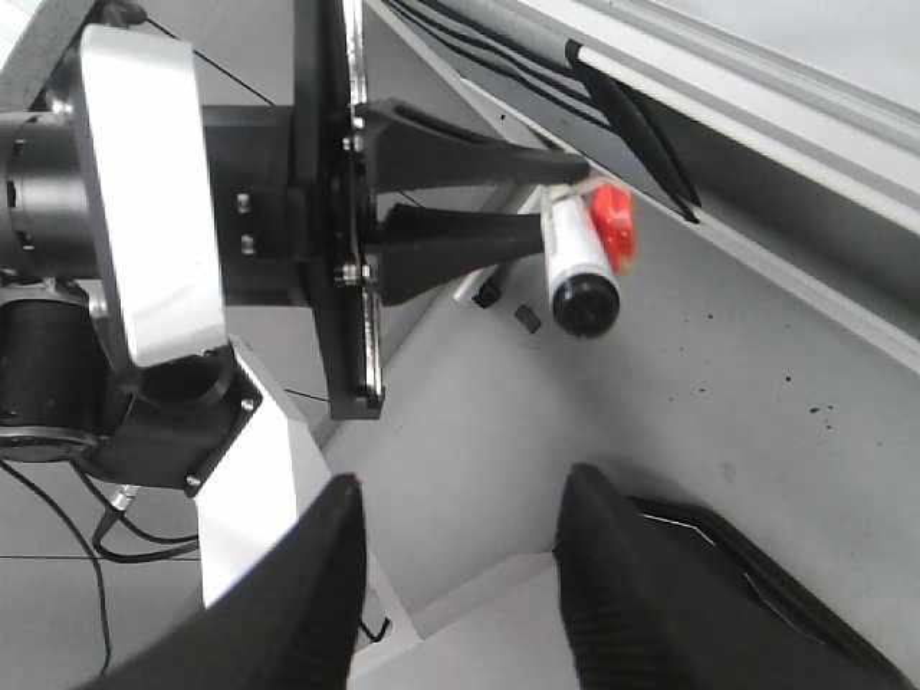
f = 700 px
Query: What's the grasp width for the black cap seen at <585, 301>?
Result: 1.4 cm
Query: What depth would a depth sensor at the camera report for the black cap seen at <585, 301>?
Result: 15.2 cm
